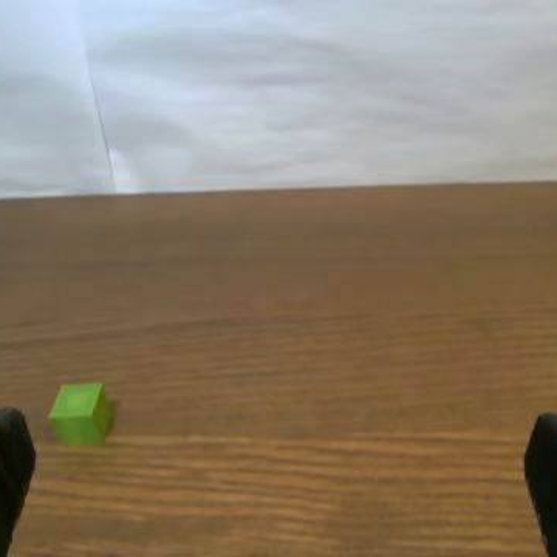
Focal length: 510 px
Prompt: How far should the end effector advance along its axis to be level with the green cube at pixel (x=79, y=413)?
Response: I'd say 15.7 centimeters.

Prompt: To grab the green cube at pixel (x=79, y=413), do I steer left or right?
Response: I'd say left.

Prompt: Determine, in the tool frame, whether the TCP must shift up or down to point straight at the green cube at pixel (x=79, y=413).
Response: You'd move down.

